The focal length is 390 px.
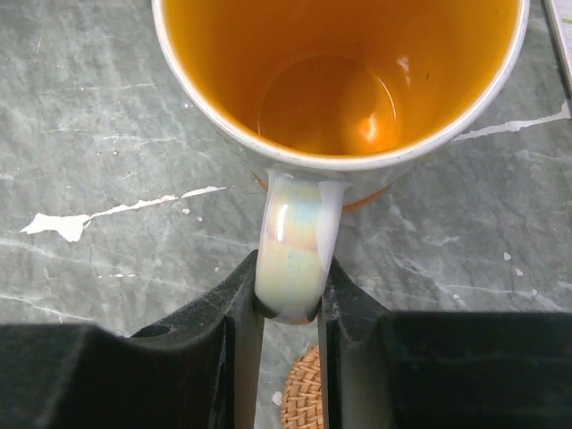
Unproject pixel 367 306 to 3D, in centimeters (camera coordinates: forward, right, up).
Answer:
(9.0, 1.9, -2.1)

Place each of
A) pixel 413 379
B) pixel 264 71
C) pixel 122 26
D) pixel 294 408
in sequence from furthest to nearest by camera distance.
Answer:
pixel 122 26
pixel 294 408
pixel 264 71
pixel 413 379

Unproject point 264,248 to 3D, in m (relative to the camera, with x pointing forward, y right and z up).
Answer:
(0.107, -0.006, -0.009)

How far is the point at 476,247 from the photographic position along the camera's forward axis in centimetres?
20.5

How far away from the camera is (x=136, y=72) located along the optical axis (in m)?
0.223

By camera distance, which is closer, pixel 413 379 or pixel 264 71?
pixel 413 379

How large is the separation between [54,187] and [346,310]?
19.9 centimetres

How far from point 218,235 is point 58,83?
0.415ft

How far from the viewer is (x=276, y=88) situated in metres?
0.190

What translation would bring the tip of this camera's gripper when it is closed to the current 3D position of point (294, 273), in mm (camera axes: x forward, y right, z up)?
(-42, -1, 2)

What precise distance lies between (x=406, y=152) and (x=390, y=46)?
0.095m

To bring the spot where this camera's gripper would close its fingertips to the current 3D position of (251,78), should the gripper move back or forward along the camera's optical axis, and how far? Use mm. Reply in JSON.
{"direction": "forward", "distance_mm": 19}

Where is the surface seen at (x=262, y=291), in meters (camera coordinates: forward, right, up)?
(0.110, -0.007, -0.022)

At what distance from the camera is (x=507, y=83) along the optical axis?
0.687 ft

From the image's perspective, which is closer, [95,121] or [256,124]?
[256,124]

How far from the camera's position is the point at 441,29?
12.4cm

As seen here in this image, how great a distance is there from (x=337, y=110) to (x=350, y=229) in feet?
0.209

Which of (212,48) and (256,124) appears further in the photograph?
(256,124)

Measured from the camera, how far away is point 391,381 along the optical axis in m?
0.037

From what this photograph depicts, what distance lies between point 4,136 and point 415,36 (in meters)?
0.224

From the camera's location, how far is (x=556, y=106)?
8.13 inches

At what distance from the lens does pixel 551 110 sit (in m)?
0.206

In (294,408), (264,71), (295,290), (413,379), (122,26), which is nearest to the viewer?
(413,379)

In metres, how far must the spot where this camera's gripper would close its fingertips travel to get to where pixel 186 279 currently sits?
0.087

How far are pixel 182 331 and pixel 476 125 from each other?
0.647ft

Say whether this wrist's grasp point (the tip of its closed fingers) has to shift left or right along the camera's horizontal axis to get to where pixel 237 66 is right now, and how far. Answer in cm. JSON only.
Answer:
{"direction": "left", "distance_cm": 2.2}

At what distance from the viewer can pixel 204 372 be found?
64 millimetres
